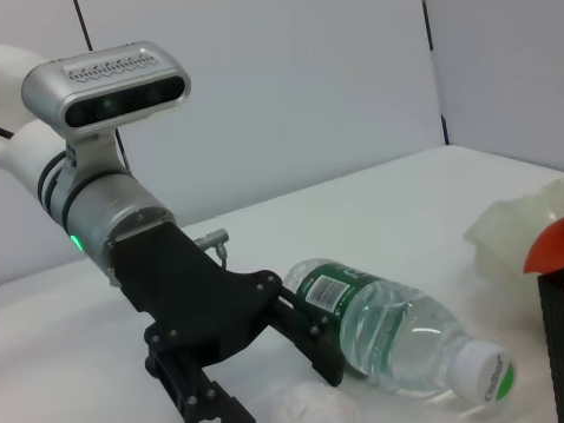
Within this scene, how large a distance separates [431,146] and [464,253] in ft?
1.149

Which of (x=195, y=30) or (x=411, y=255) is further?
(x=195, y=30)

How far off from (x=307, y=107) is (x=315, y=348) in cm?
51.0

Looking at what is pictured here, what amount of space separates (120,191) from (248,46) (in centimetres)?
44.2

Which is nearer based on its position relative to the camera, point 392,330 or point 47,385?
point 392,330

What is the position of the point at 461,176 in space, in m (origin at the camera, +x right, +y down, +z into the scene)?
(0.201, -0.040, 0.801)

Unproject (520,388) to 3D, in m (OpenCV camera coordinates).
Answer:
(0.136, 0.101, 0.414)

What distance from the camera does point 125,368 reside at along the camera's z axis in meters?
0.547

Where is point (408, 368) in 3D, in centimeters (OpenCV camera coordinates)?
(7.1, 8.9, 40.7)

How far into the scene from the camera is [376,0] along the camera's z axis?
86.4 cm

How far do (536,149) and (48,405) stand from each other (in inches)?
21.50

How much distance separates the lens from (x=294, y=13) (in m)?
0.844

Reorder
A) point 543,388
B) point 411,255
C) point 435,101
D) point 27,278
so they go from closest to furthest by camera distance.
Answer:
point 543,388 → point 411,255 → point 27,278 → point 435,101

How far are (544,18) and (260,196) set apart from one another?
384mm

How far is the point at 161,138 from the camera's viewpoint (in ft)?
2.776

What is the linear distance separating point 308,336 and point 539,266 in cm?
15.2

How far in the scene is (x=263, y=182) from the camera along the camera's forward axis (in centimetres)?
89.3

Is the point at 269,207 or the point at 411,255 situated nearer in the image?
the point at 411,255

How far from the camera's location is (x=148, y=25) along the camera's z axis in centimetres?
80.8

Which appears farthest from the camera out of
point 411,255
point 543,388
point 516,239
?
point 411,255

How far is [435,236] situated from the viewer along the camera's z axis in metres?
0.656

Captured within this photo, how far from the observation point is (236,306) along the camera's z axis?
392mm

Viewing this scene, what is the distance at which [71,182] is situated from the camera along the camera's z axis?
0.453m
